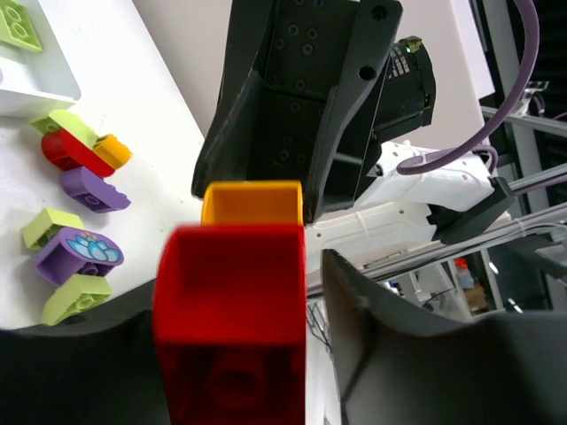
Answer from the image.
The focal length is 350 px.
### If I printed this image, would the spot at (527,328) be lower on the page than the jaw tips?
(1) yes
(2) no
1

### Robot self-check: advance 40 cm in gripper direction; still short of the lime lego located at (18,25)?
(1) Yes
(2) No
2

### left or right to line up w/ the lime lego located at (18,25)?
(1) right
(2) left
2

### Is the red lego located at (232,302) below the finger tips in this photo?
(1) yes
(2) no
1

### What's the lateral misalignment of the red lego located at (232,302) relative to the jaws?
0.7 cm to the left

